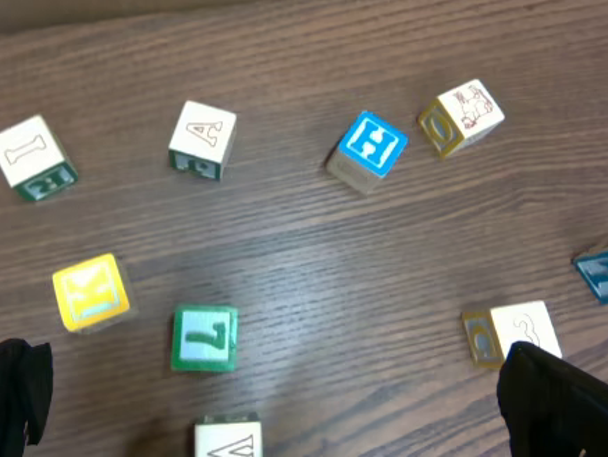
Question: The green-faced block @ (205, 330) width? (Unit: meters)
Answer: 0.03 meters

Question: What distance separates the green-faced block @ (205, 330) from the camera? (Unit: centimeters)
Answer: 21 centimeters

